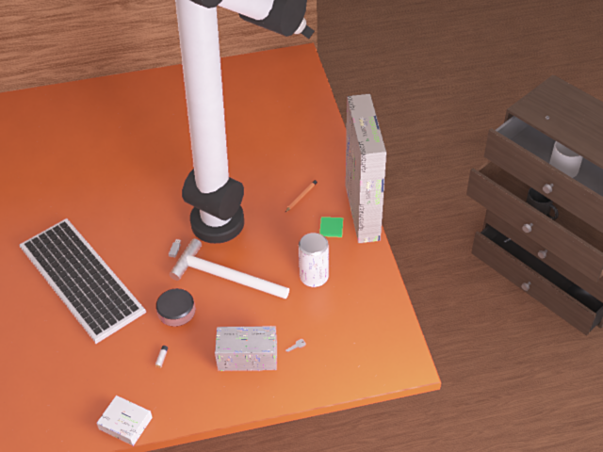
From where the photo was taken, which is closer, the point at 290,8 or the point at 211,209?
the point at 290,8

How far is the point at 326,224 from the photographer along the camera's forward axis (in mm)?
2118

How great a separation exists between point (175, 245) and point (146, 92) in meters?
0.58

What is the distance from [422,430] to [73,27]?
1558 mm

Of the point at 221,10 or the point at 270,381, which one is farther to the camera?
the point at 221,10

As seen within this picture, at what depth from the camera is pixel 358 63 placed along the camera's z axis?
383.2cm

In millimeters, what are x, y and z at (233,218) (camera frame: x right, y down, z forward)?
(-164, -17, 2103)

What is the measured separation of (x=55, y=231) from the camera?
6.943 ft

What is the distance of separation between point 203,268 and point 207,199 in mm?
163

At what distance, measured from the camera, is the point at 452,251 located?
3.13 m

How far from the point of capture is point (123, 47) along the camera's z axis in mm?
2462

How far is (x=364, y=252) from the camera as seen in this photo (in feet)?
6.79

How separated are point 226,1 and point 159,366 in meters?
0.77

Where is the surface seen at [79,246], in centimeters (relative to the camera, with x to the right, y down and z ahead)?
(-52.9, 4.8, 208.6)

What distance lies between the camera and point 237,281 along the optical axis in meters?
2.00

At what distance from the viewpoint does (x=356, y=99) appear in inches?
77.94

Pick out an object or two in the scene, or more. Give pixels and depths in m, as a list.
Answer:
- can (313, 259): 1.926 m
- hammer (221, 271): 2.014 m

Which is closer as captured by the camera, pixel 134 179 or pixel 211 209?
pixel 211 209
